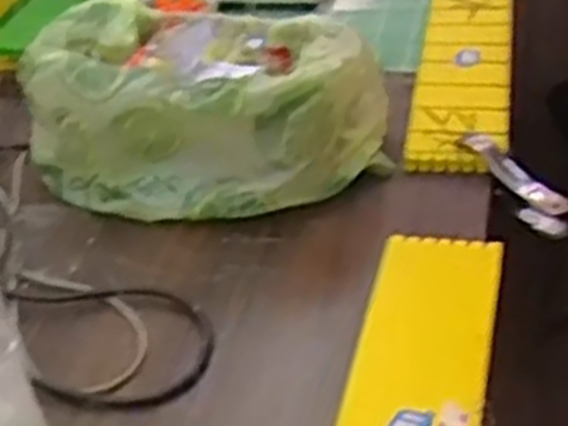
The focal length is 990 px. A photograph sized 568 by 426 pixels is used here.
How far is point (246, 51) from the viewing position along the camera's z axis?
0.841 metres

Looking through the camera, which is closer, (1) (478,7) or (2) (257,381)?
(2) (257,381)

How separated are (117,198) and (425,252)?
10.02 inches

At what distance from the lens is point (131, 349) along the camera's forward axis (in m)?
0.671

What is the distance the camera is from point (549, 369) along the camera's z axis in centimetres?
152.3

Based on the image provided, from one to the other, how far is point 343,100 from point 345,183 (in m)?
0.066

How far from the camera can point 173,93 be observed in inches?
29.44

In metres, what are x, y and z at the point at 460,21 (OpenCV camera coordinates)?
(0.172, -0.188, 0.993)

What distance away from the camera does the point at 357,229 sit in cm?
77.4

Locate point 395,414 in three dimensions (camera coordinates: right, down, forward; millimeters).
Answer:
(66, 120, 594)

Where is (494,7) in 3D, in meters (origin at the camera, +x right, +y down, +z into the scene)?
(0.208, -0.204, 1.010)

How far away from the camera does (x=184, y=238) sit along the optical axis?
2.518 ft

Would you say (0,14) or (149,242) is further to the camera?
(0,14)

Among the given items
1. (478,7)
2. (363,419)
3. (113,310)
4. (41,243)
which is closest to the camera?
(363,419)

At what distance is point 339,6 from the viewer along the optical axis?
44.46 inches

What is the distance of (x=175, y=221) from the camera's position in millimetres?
790

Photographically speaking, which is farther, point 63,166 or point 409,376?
point 63,166

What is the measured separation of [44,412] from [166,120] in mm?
262

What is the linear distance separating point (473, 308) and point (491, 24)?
417 millimetres

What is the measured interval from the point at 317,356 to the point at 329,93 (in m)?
0.209

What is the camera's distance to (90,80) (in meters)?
0.782

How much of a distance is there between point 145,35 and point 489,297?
16.09 inches

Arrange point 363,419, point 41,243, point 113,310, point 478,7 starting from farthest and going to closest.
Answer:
point 478,7 > point 41,243 > point 113,310 > point 363,419
